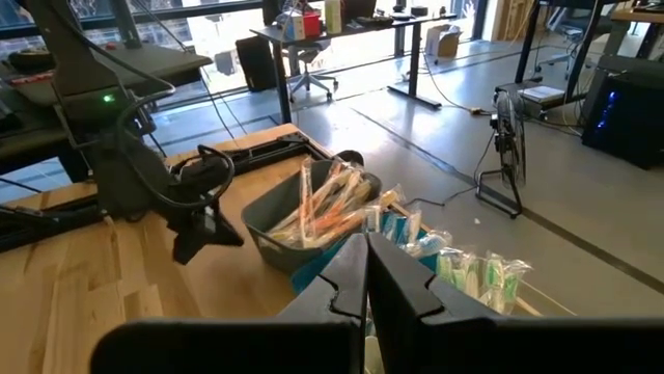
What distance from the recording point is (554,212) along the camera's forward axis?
1.857 metres

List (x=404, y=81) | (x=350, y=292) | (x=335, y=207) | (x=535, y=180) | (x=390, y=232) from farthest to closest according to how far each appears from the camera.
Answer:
(x=404, y=81) → (x=535, y=180) → (x=335, y=207) → (x=390, y=232) → (x=350, y=292)

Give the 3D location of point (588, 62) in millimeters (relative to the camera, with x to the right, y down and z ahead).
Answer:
(2334, -1152, 3094)

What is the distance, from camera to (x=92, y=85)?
1.193 feet

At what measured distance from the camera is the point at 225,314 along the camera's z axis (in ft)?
1.431

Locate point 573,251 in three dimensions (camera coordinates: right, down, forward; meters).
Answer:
(1.141, 0.319, 1.614)

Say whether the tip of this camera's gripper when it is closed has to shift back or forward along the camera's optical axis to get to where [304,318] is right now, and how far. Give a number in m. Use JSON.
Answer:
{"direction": "back", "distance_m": 0.053}

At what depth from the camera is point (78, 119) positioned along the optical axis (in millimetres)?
350

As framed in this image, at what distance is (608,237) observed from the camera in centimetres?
168.1

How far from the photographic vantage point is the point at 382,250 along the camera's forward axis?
8.9 centimetres

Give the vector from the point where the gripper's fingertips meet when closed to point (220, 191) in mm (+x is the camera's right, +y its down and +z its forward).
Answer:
(-160, -12, 315)

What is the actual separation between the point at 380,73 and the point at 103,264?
388.9 centimetres

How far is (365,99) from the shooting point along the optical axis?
3.475 meters

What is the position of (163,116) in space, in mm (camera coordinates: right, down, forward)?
(-1714, -679, 3255)

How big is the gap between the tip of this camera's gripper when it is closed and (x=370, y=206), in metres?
0.385

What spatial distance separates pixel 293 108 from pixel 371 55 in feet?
5.118

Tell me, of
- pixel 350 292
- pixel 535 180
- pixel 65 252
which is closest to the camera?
pixel 350 292

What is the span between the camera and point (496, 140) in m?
1.848

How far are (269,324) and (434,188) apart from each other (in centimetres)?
216.5

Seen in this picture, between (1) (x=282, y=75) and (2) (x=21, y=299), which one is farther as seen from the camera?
(1) (x=282, y=75)

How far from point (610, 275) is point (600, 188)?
2.491ft

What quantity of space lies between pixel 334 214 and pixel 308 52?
10.554ft

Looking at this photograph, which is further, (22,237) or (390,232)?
(22,237)

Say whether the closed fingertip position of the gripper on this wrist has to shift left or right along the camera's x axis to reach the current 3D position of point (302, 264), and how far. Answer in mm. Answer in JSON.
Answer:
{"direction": "left", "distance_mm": 59}

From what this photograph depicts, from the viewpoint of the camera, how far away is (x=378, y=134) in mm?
2779

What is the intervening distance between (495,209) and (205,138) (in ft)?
7.467

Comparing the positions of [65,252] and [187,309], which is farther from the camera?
[65,252]
